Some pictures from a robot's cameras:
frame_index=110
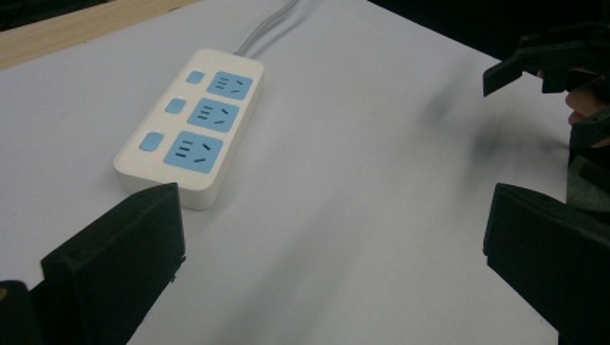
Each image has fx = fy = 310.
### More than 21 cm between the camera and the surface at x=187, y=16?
Yes.

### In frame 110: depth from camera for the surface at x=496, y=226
8.2 cm.

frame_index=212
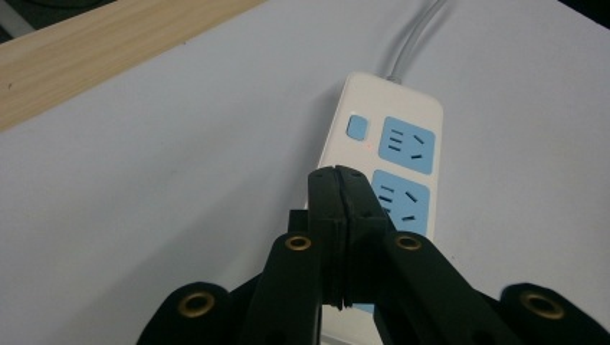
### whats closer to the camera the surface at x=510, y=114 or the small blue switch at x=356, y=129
The small blue switch at x=356, y=129.

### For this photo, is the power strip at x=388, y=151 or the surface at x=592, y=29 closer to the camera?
The power strip at x=388, y=151.

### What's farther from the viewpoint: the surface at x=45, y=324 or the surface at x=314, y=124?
The surface at x=314, y=124.

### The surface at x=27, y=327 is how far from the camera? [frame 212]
14.2 cm.

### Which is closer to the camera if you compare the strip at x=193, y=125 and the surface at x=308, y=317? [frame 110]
The surface at x=308, y=317.

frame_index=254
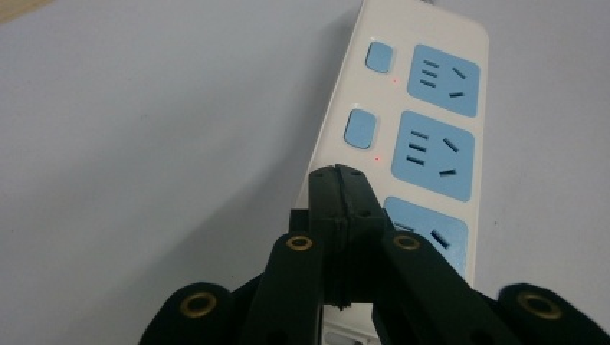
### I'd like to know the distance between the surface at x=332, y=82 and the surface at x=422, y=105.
5.4 cm.

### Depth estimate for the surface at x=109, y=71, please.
15.4 cm.

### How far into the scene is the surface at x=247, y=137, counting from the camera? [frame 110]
29.0 cm.

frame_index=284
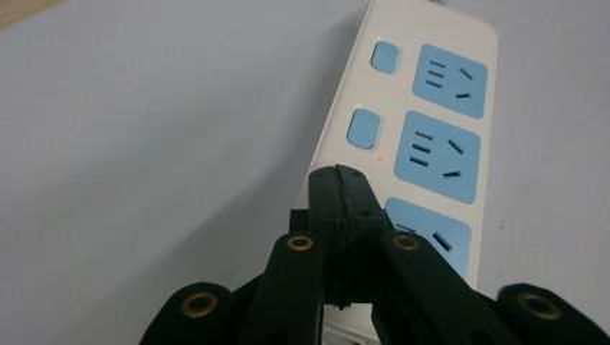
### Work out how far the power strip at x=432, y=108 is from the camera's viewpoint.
13.7 cm.

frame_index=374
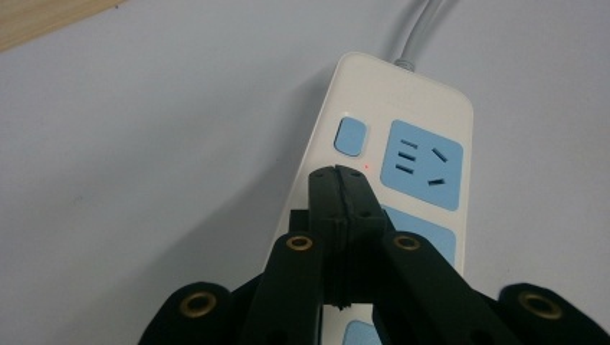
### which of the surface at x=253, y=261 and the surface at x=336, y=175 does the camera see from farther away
The surface at x=253, y=261.

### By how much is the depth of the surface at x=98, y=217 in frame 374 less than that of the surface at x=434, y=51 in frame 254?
2.7 cm.

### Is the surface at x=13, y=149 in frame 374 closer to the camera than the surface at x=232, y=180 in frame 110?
Yes.

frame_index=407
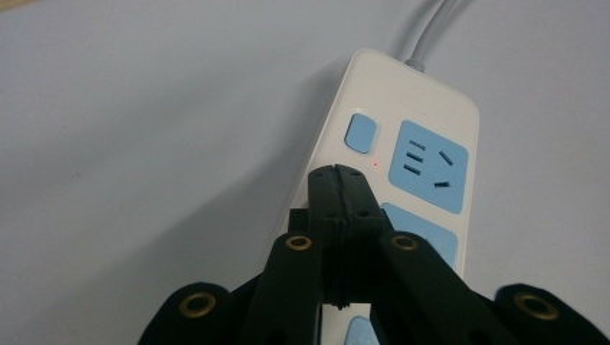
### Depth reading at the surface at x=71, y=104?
13.2 cm.

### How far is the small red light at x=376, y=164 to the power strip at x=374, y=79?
4.3 cm.

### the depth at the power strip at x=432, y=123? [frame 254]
13.6 cm.

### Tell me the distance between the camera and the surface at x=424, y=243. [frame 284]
7.2 cm.

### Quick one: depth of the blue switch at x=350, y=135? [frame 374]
13.0 cm.

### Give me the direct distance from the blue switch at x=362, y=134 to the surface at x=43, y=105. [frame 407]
13.3 cm.

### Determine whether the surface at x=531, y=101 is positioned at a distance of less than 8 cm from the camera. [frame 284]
No.

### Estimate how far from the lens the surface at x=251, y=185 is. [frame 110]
25.9 cm.

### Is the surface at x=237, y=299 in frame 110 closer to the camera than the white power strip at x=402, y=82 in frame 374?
No.

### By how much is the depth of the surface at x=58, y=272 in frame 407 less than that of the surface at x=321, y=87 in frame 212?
13.4 cm.

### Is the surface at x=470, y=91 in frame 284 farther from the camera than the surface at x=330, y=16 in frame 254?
No.

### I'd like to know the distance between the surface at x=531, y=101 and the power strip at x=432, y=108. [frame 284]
9.8 cm.

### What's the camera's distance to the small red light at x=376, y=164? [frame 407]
12.5 cm.

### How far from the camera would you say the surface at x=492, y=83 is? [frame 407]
21.1 cm.

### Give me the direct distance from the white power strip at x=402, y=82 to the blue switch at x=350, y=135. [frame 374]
4.3 cm.

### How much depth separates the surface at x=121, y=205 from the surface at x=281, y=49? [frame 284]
4.3 cm.

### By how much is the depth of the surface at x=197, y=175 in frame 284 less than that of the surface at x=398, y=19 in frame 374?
7.2 cm.

